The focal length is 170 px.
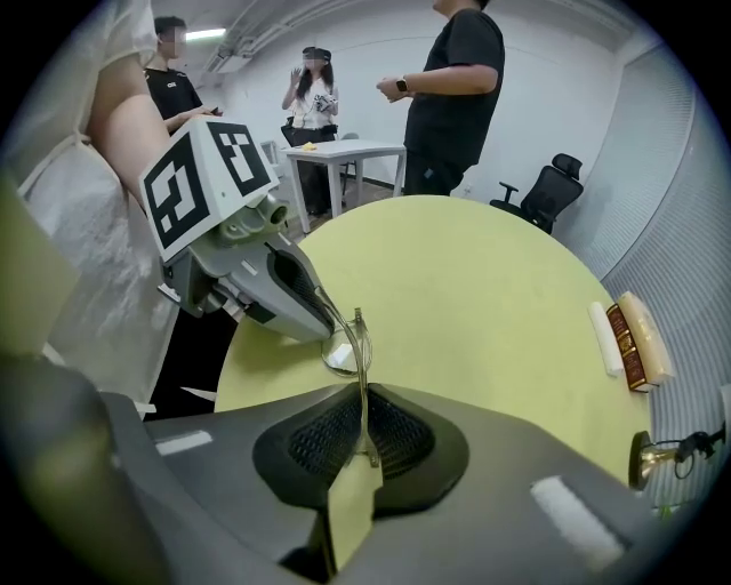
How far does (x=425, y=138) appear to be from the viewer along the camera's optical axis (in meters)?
0.57

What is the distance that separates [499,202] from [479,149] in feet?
4.27

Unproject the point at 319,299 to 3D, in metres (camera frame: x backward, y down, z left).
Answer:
(-0.165, 0.005, 0.045)

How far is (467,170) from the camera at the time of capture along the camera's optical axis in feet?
5.36

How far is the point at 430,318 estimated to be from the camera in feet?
0.68

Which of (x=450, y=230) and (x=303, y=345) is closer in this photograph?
(x=303, y=345)

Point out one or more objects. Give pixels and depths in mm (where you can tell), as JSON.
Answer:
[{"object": "office chair", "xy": [547, 193]}, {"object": "white table", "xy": [342, 154], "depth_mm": 825}]

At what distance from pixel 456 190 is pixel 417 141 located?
173.2cm

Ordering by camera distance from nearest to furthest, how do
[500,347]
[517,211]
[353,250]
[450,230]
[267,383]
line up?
[267,383], [500,347], [353,250], [450,230], [517,211]

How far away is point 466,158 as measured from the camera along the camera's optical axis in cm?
56.1

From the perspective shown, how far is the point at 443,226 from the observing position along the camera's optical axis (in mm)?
355

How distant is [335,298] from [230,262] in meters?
0.14

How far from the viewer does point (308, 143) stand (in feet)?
2.99

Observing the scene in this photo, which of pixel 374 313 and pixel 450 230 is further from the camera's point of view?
pixel 450 230

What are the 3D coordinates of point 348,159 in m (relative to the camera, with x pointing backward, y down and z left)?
(-0.890, -0.825, 0.098)

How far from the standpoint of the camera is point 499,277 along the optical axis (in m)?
0.26

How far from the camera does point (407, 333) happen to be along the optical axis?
7.67 inches

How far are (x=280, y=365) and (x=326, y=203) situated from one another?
6.647 feet
